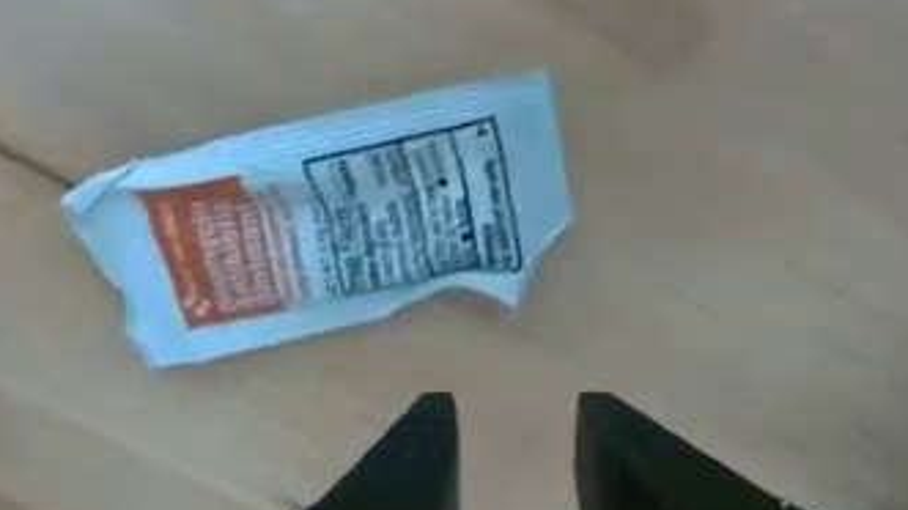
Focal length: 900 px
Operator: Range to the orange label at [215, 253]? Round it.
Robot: It's roughly 12 cm from the lens.
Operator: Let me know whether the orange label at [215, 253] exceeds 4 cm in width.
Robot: nope
